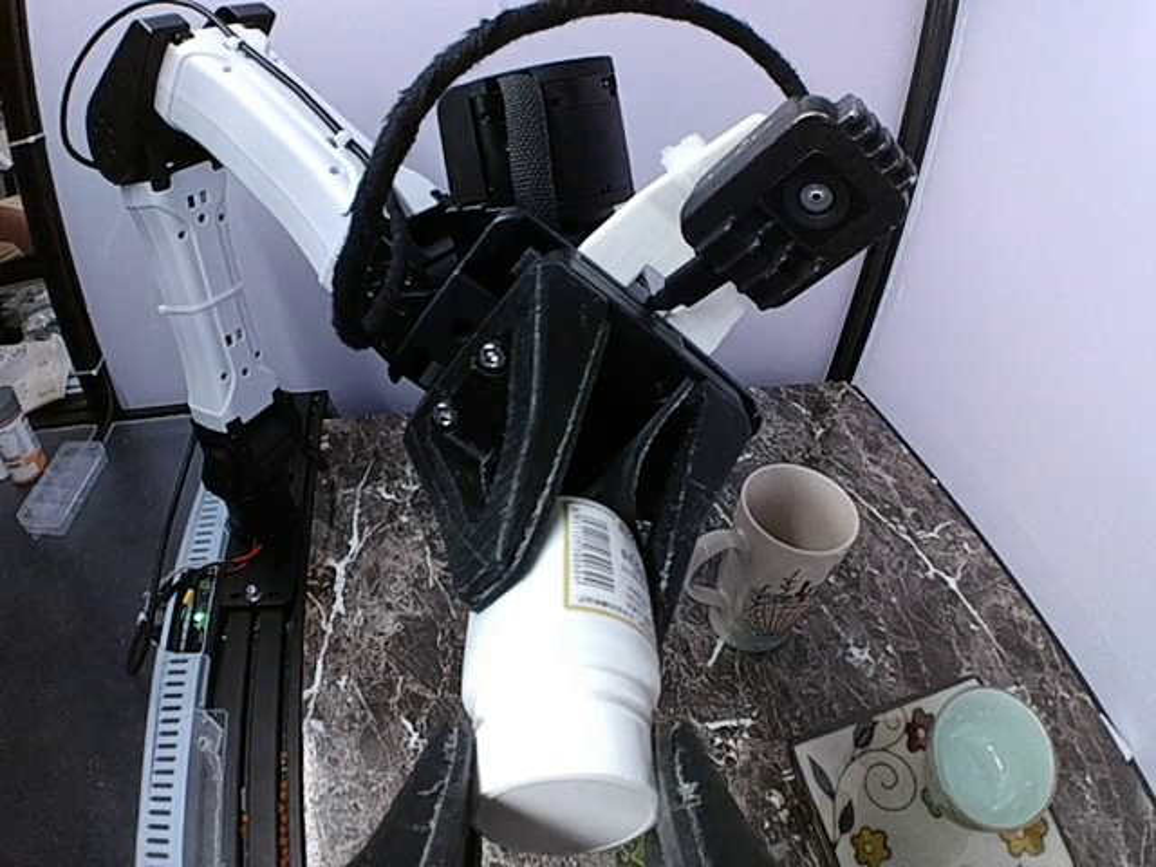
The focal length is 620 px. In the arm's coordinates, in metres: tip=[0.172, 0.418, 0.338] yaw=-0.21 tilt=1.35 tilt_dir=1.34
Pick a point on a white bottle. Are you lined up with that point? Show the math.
White bottle: at (560, 678)
Going straight down, the gripper lands at: (563, 749)
Error right in the image ~ -0.002 m
Error up in the image ~ 0.004 m
Image right, in the arm's axes = (cos(yaw), sin(yaw)) = (cos(-0.21), sin(-0.21)) = (0.978, -0.208)
Image up, in the arm's axes = (-sin(yaw), cos(yaw)) = (0.208, 0.978)
Move = error right * image right + error up * image up = -0.002 * (0.978, -0.208) + 0.004 * (0.208, 0.978) = (-0.001, 0.004) m
Target = tip + move = (0.172, 0.418) + (-0.001, 0.004) = (0.171, 0.422) m
Distance to move = sqrt((-0.001)**2 + 0.004**2) = 0.004 m
Lined up (within 0.02 m)? 0.004 < 0.02, so yes
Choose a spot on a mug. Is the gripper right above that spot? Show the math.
Mug: at (764, 551)
Going straight down, the gripper lands at: (563, 749)
Error right in the image ~ 0.158 m
Error up in the image ~ 0.225 m
Image right, in the arm's axes = (cos(yaw), sin(yaw)) = (cos(-0.21), sin(-0.21)) = (0.978, -0.208)
Image up, in the arm's axes = (-sin(yaw), cos(yaw)) = (0.208, 0.978)
Move = error right * image right + error up * image up = 0.158 * (0.978, -0.208) + 0.225 * (0.208, 0.978) = (0.201, 0.187) m
Target = tip + move = (0.172, 0.418) + (0.201, 0.187) = (0.373, 0.605) m
Distance to move = sqrt(0.201**2 + 0.187**2) = 0.275 m
Lined up (within 0.02 m)? 0.275 >= 0.02, so no
